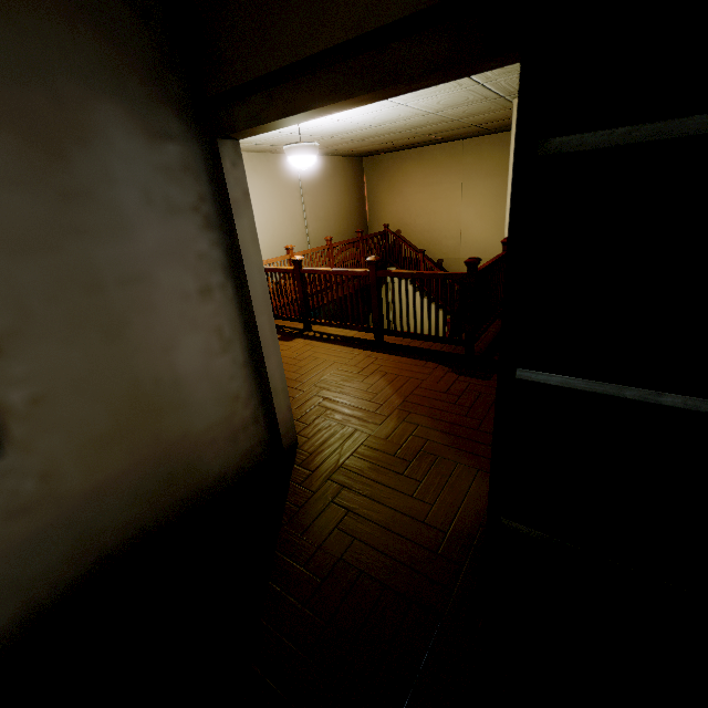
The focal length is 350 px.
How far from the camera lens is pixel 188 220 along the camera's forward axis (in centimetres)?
190

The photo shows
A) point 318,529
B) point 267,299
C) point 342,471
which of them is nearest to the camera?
point 318,529

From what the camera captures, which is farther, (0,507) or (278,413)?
(278,413)

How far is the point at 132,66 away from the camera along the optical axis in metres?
1.58

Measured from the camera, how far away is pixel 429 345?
173 inches

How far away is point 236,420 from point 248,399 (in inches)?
6.3

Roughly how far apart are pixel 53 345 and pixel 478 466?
8.05 ft

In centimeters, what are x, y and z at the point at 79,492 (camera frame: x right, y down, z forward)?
(-130, 66, 168)

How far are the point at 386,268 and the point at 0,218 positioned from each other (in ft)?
27.8

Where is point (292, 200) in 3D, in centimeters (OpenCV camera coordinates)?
(-143, -357, 825)

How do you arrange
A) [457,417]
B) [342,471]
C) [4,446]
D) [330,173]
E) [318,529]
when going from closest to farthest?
[4,446]
[318,529]
[342,471]
[457,417]
[330,173]

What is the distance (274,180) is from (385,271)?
5.00m

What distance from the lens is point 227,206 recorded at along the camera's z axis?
2.03 metres

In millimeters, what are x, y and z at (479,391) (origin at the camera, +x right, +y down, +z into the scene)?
(1173, 346, 3307)

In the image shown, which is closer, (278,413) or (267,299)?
(267,299)

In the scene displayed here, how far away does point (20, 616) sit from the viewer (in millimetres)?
1564

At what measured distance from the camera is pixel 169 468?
2035 mm

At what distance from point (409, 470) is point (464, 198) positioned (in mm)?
8494

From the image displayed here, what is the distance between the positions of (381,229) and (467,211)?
2628 millimetres

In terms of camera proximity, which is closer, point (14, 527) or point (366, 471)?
point (14, 527)

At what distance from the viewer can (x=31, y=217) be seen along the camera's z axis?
1.39m

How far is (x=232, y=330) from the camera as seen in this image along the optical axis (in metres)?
2.24

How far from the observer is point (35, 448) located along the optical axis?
1.52 m
